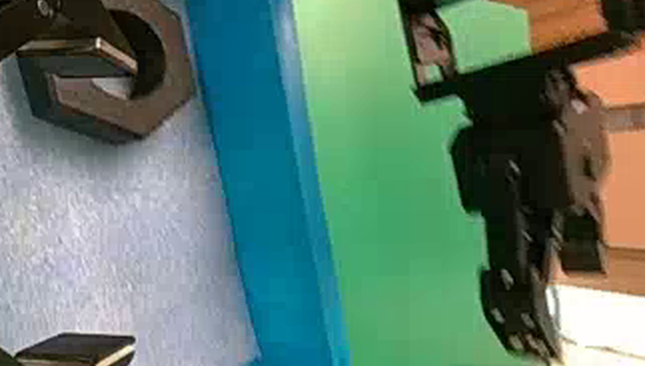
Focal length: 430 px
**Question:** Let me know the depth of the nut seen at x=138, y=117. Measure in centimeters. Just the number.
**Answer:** 28.0

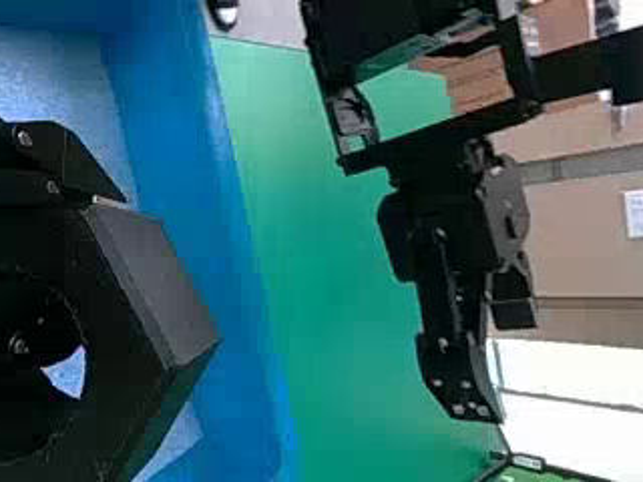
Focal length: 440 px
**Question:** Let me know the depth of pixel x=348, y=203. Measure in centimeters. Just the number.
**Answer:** 58.0

